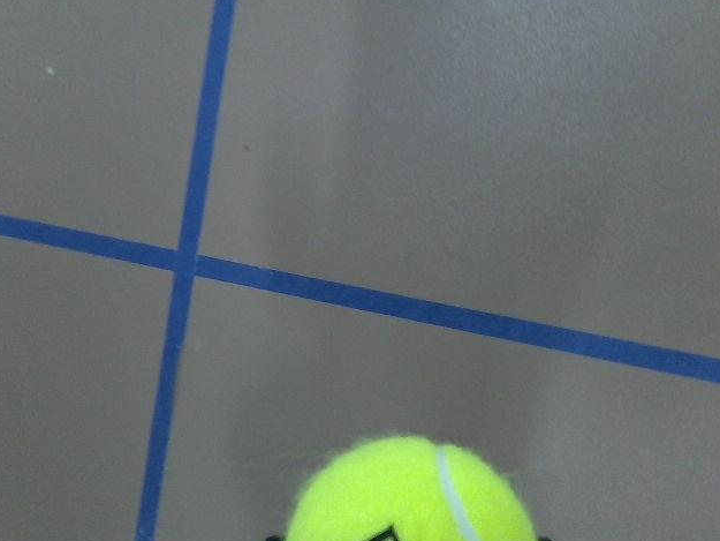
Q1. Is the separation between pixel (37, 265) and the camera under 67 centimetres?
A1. yep

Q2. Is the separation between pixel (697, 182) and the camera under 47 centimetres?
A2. yep

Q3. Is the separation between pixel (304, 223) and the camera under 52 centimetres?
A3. yep

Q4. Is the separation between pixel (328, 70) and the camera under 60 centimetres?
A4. yep

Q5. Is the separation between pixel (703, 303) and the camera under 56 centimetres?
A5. yep

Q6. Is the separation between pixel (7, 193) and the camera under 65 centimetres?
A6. yep

